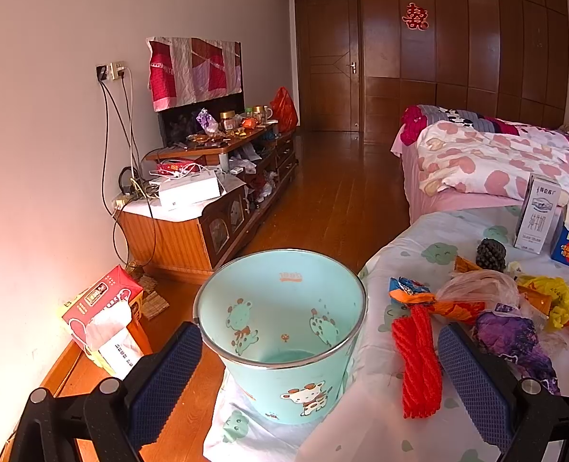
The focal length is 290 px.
Locate a tissue box with one point.
column 104, row 311
Camera distance of the point at column 344, row 316 in m? A rough figure will do.
0.43
Does the camera see the point at column 559, row 348 at a greater distance than the point at column 227, row 144?
Nope
how much farther is the mint green bucket at column 281, row 335 compared to the point at column 464, row 420
Give it in m. A rough figure will do.
0.35
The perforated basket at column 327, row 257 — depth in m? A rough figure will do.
No perforated basket visible
